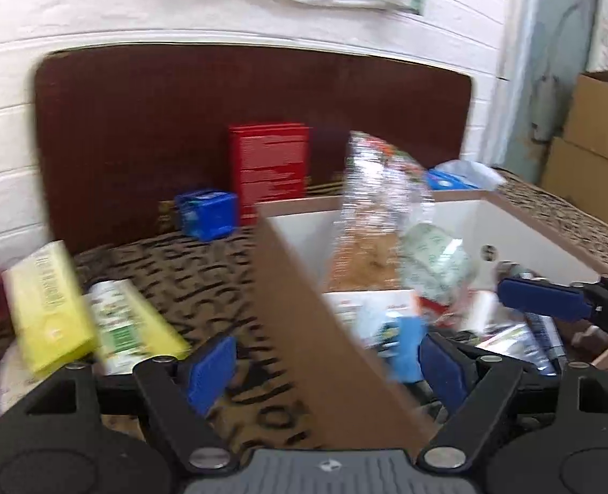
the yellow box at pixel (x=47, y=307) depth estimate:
28.9 centimeters
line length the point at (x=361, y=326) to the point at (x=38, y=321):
26.7 centimeters
